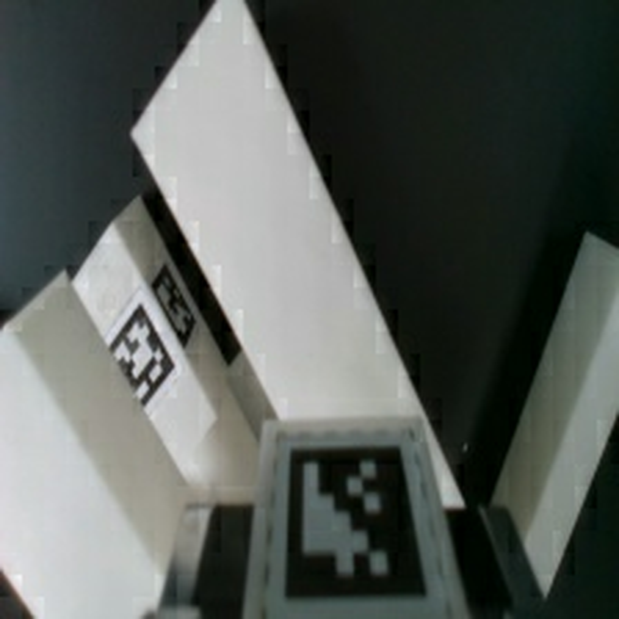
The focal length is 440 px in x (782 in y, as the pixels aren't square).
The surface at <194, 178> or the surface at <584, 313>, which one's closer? The surface at <194, 178>
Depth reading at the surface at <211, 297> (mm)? Approx. 209 millimeters
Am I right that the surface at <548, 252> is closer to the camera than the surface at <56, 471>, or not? Nope
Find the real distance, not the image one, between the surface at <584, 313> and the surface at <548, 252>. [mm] Approx. 24 millimeters
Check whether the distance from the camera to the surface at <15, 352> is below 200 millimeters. Yep
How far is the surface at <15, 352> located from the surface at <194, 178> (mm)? Approx. 49 millimeters
